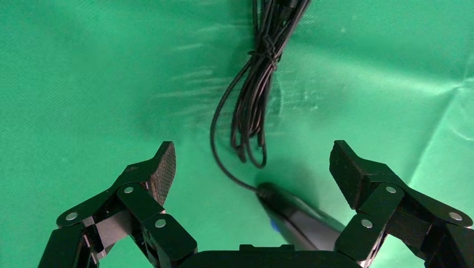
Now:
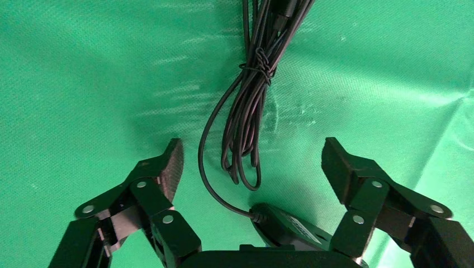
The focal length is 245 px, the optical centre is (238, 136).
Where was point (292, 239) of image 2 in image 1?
[294, 211]
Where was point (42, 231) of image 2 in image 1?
[69, 202]
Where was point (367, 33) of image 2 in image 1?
[366, 25]
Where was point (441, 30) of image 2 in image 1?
[435, 23]
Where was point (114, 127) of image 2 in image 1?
[136, 107]
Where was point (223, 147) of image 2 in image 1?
[233, 128]
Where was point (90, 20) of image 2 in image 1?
[119, 11]
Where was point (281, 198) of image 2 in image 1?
[285, 179]
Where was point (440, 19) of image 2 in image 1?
[435, 13]
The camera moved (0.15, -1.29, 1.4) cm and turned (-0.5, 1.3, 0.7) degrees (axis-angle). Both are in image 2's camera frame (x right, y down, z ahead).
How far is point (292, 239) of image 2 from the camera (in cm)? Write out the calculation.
Same point in image 1: (294, 211)
Lens distortion: small
With the camera's turn undone = (294, 211) rotated by (0.5, -1.3, -0.7) degrees = (289, 208)
Parallax in y = 208 − 239 = -31 px
Pixels from centre = 208 − 136 = 72 px
Depth = (focal length × move down − pixels from centre × move ahead) / parallax = (245 × (-1.29) − 72 × 1.4) / (-31) = (-316.05 − 100.8) / (-31) = -416.85 / (-31) = 13.4 cm
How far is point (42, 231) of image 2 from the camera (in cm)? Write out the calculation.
Same point in image 1: (69, 202)
Lens distortion: small
With the camera's turn undone = (69, 202) rotated by (0.5, -1.3, -0.7) degrees = (62, 203)
Parallax in y = 203 − 231 = -28 px
Pixels from centre = 203 − 136 = 67 px
Depth = (focal length × move down − pixels from centre × move ahead) / parallax = (245 × (-1.29) − 67 × 1.4) / (-28) = (-316.05 − 93.8) / (-28) = -409.85 / (-28) = 14.6 cm
